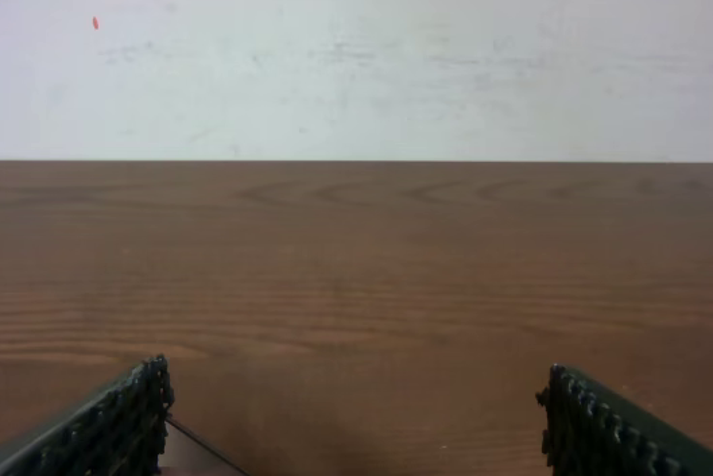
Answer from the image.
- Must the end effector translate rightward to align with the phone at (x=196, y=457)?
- no
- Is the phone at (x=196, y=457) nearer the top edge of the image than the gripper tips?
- no
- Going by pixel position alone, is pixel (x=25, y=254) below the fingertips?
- no
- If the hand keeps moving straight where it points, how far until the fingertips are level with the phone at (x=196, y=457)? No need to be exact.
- 10 centimeters
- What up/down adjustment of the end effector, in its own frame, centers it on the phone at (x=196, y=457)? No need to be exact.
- 15 centimeters down
